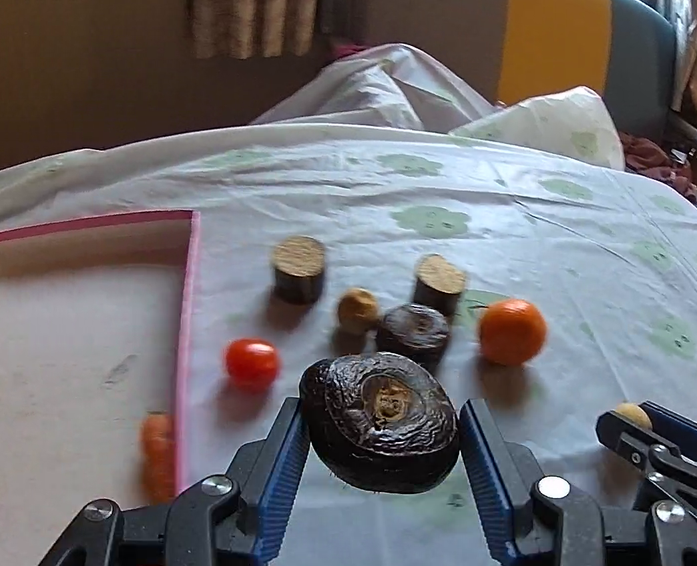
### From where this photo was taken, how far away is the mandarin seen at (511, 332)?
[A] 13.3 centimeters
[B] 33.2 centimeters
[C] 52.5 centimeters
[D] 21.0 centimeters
D

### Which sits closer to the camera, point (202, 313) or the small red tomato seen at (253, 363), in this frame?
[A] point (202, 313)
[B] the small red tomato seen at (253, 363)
B

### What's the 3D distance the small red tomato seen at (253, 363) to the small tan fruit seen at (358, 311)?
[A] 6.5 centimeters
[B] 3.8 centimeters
A

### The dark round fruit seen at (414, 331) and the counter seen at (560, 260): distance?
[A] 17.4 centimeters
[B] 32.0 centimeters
A

